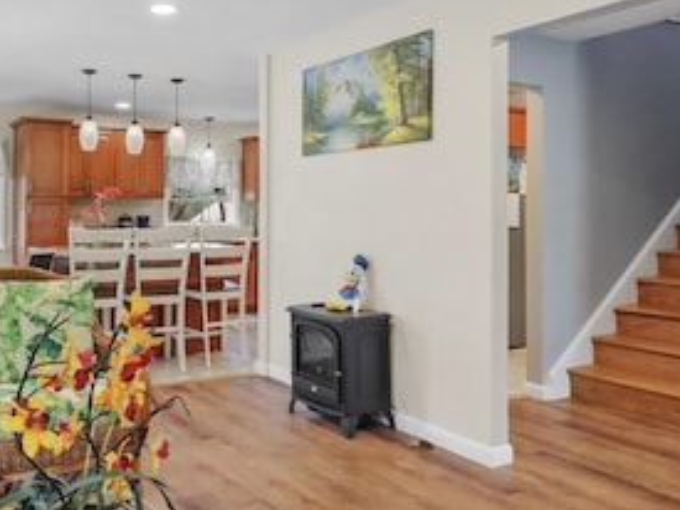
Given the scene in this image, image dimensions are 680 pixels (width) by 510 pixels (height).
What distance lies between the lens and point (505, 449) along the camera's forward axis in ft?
12.1

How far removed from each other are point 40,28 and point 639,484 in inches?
162

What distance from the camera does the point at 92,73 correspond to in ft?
18.6

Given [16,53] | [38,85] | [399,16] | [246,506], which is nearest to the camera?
[246,506]

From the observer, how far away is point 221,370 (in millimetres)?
5418

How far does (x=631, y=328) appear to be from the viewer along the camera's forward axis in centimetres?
511

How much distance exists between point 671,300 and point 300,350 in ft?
8.30

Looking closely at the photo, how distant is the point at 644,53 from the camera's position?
5.29m

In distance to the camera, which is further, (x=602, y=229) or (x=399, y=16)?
(x=602, y=229)

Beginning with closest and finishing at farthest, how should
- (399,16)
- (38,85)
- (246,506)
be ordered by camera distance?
1. (246,506)
2. (399,16)
3. (38,85)

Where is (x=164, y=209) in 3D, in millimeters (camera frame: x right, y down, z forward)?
(-2094, -545, 8178)

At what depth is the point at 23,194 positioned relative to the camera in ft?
22.6

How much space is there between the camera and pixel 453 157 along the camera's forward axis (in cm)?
374

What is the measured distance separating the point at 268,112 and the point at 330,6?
1.21 metres

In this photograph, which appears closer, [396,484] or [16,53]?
[396,484]

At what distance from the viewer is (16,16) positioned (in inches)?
157

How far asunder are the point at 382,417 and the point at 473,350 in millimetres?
767

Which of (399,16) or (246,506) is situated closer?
(246,506)

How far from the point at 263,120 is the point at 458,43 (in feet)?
6.10

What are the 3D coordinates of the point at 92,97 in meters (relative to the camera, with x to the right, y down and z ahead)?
(-2.50, -1.58, 6.82)

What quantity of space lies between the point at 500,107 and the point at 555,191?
1511 mm

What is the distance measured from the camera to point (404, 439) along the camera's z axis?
3.99 meters

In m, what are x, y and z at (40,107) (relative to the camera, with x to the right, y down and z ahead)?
(-3.19, -1.57, 7.15)
